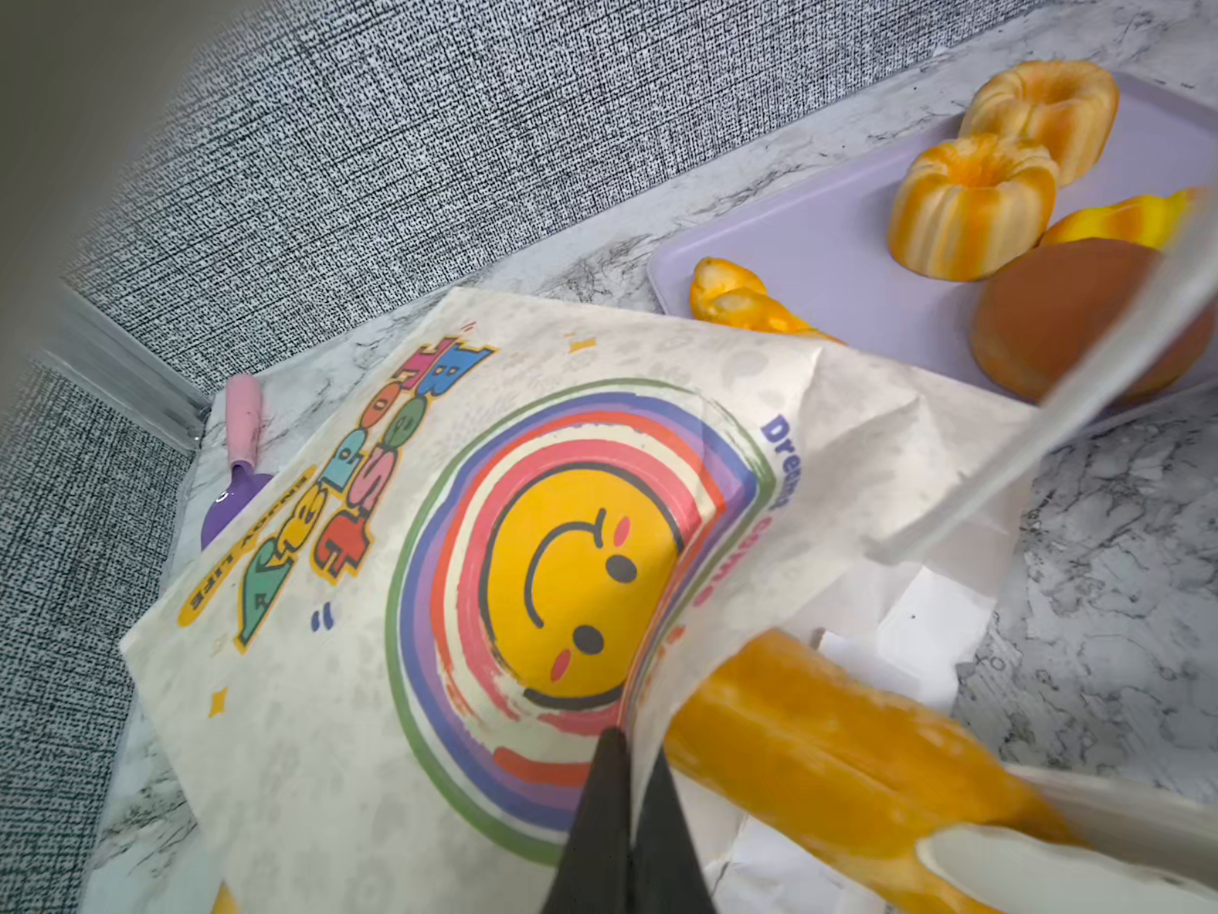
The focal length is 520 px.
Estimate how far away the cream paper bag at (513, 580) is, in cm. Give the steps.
Actual size ≈ 20.3 cm
Endpoints: (222, 872), (760, 334)
Size in the image = √((760 − 222)² + (872 − 334)²) = 761 px
Depth = focal length × actual size ÷ size in the image = 520 × 20.3 ÷ 761 = 13.9 cm
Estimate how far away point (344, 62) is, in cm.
40.4
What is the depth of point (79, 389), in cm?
45.7
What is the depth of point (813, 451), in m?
0.13
